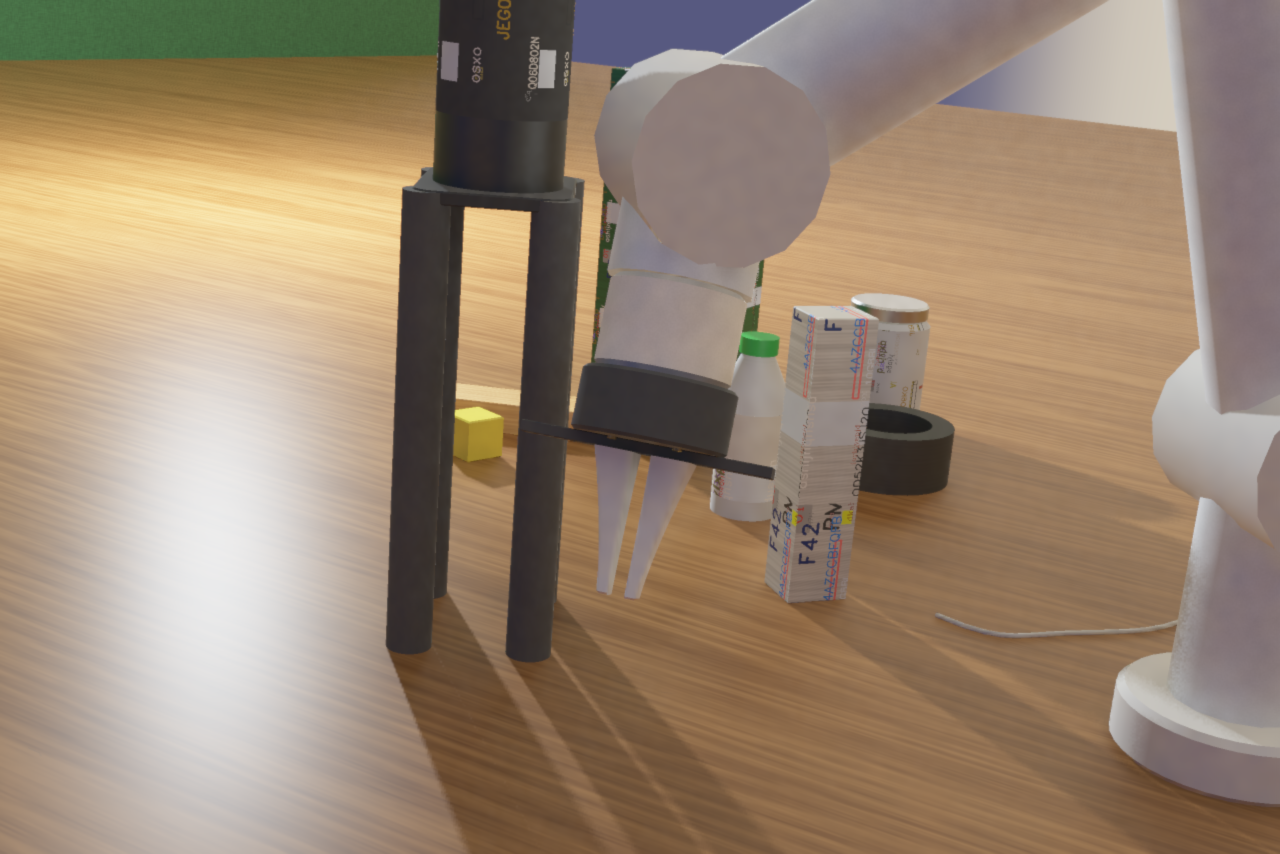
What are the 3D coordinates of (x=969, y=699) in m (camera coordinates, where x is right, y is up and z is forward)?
(0.197, -0.163, 0.963)

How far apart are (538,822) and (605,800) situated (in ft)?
0.136

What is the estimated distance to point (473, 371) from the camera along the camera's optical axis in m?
1.622

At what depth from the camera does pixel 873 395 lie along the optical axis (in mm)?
1499

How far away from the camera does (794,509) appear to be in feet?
3.520

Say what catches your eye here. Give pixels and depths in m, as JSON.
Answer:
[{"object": "box", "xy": [820, 452], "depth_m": 1.061}]

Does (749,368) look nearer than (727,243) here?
No

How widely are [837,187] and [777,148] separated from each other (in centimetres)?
255.1

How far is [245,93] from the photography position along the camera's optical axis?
4236 mm

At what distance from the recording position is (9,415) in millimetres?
1360

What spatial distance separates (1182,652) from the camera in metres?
0.896

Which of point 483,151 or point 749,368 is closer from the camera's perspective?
point 483,151

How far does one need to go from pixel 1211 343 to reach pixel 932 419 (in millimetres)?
557

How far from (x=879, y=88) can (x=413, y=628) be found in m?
0.419

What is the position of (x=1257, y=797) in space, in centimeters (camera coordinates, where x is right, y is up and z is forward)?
(32.8, -19.7, 85.6)

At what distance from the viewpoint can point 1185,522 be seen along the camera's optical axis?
132.6 cm

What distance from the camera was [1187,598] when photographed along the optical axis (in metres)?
0.894

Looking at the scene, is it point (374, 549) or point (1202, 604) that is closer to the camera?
point (1202, 604)
